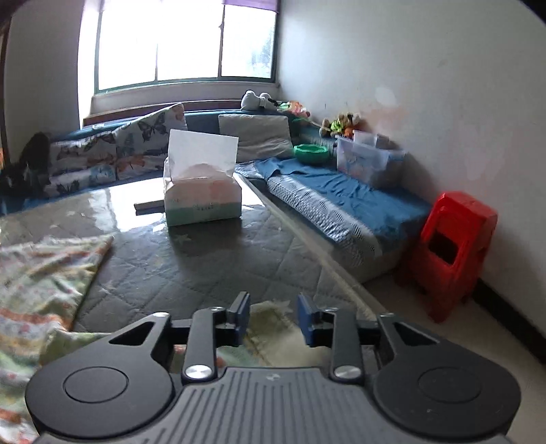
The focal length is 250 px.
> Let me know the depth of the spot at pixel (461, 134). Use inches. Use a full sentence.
The spot at pixel (461, 134) is at a depth of 40.3in.
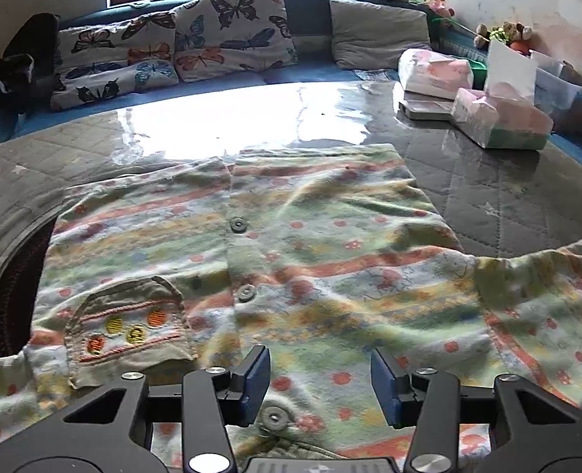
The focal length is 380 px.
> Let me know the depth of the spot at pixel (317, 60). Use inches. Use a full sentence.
The spot at pixel (317, 60) is at a depth of 74.2in.
